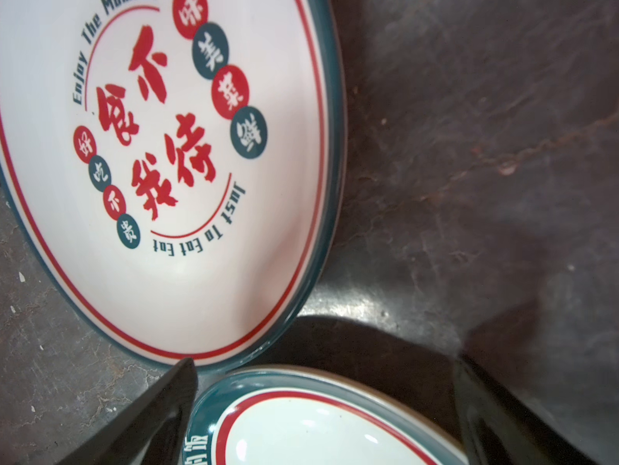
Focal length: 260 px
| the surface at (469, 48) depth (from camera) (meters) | 0.07 |
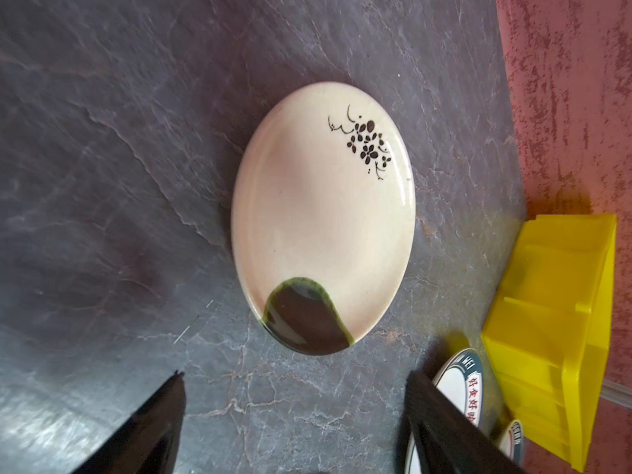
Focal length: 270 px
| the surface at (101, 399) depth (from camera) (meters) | 0.11 |
